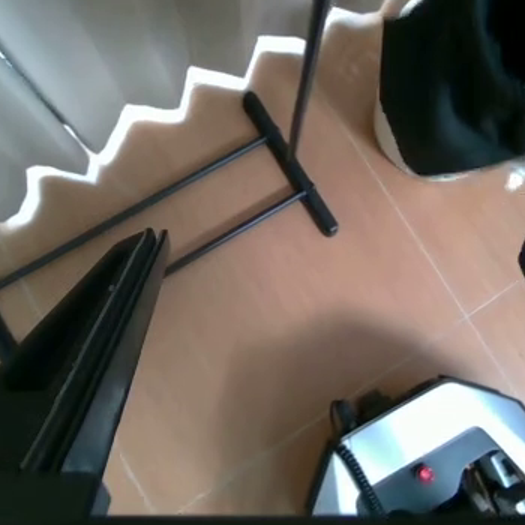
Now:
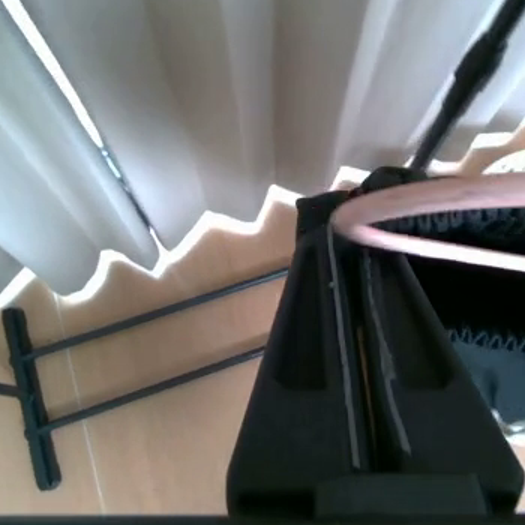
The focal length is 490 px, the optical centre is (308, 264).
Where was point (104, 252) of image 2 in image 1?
[30, 170]
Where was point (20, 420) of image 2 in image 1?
out of view
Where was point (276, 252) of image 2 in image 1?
[211, 141]
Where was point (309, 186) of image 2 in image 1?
[230, 64]
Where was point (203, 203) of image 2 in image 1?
[120, 96]
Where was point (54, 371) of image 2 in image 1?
[14, 303]
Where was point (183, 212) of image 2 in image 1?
[101, 108]
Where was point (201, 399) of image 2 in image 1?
[168, 298]
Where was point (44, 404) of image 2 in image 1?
[12, 335]
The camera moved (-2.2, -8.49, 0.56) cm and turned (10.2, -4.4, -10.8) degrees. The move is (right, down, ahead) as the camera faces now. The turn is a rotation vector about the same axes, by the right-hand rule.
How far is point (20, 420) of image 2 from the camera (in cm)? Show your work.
Same point in image 1: out of view, so can't triangulate
Depth by eye ≈ 107.1 cm
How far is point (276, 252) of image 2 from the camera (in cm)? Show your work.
Same point in image 1: (211, 141)
Lens distortion: small
Without the rotation = (211, 141) rotated by (-10.2, 4.4, 10.8) degrees = (267, 219)
Shift in y = 219 - 252 = -33 px
Pixels from centre = 219 - 264 = -45 px
Depth = (focal length · move down - pixels from centre · move ahead) / shift = (490 · (-8.49) - (-45) · 0.56) / (-33) = (-4160.1 - (-25.2)) / (-33) = -4134.9 / (-33) = 125.3 cm
